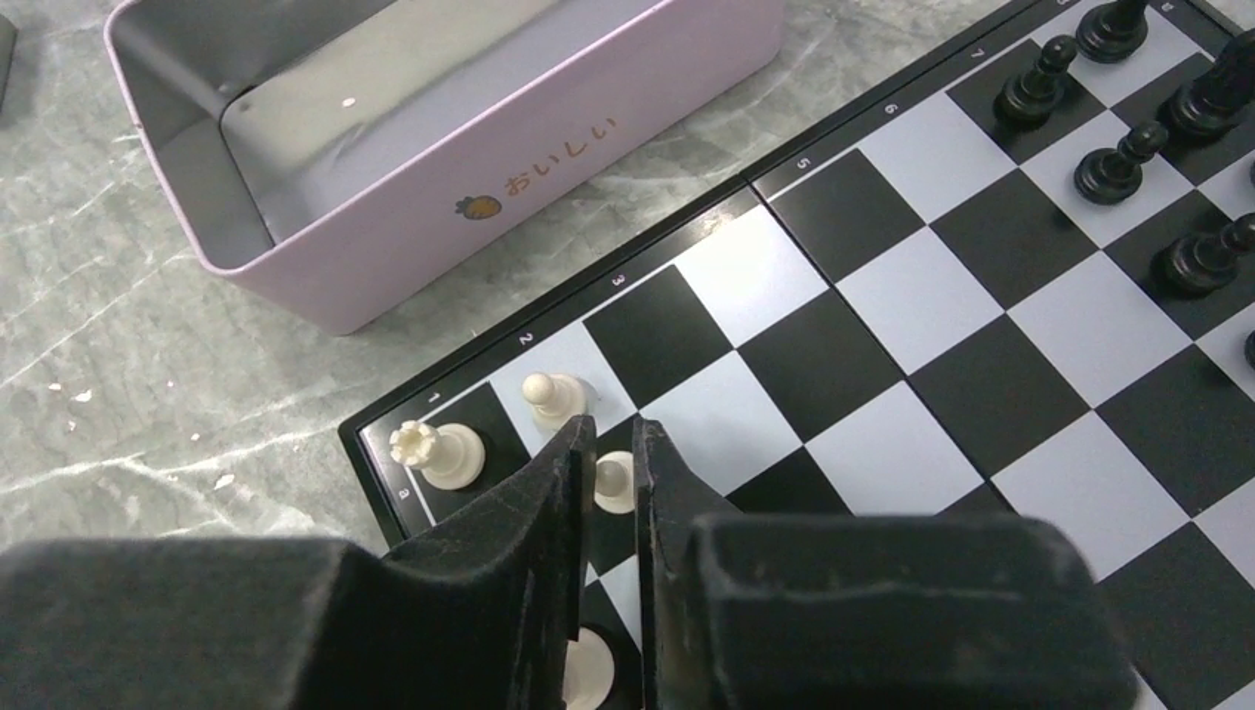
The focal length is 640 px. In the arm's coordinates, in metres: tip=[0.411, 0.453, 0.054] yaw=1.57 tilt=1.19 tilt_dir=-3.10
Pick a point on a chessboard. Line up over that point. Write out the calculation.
Chessboard: pixel (912, 332)
Going straight down, the gripper lands at: (630, 451)
Gap right in the image ≈ 0.077 m
Gap up in the image ≈ 0.030 m
Image right, in the arm's axes = (cos(yaw), sin(yaw)) = (cos(1.57), sin(1.57)) = (0.001, 1.000)
Image up, in the arm's axes = (-sin(yaw), cos(yaw)) = (-1.000, 0.001)
Move = gap right * image right + gap up * image up = 0.077 * (0.001, 1.000) + 0.030 * (-1.000, 0.001) = (-0.030, 0.077) m
New position = tip + move = (0.411, 0.453) + (-0.030, 0.077) = (0.381, 0.530) m
Distance to move = sqrt((-0.030)^2 + 0.077^2) = 0.083 m
Lined up to begin with (within 0.02 m)? 0.083 >= 0.02, so no
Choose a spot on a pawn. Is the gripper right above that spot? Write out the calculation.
Pawn: pixel (1109, 170)
Going straight down, the gripper lands at: (630, 451)
Gap right in the image ≈ 0.131 m
Gap up in the image ≈ 0.070 m
Image right, in the arm's axes = (cos(yaw), sin(yaw)) = (cos(1.57), sin(1.57)) = (0.001, 1.000)
Image up, in the arm's axes = (-sin(yaw), cos(yaw)) = (-1.000, 0.001)
Move = gap right * image right + gap up * image up = 0.131 * (0.001, 1.000) + 0.070 * (-1.000, 0.001) = (-0.070, 0.131) m
New position = tip + move = (0.411, 0.453) + (-0.070, 0.131) = (0.341, 0.584) m
Distance to move = sqrt((-0.070)^2 + 0.131^2) = 0.149 m
Lined up (within 0.02 m)? 0.149 >= 0.02, so no
